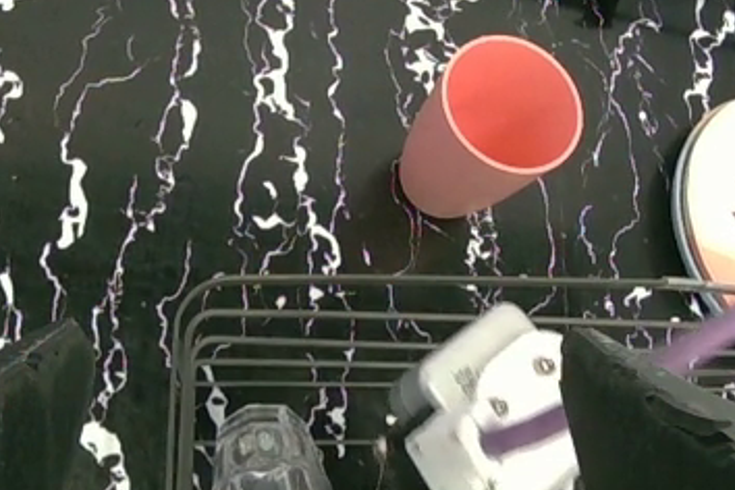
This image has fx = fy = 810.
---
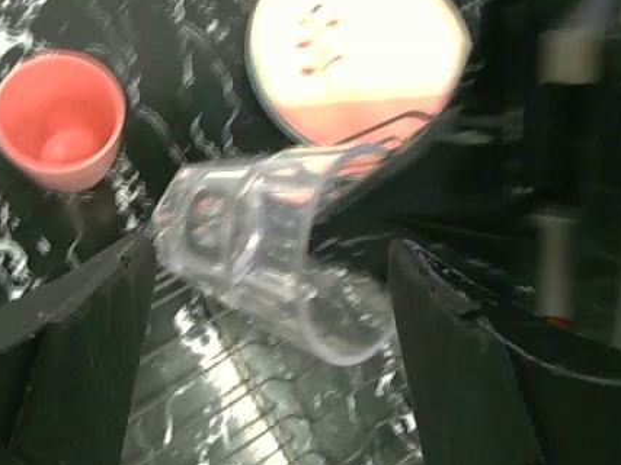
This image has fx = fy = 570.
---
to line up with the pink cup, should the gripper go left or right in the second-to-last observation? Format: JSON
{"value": "right"}

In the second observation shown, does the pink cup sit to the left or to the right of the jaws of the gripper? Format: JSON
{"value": "left"}

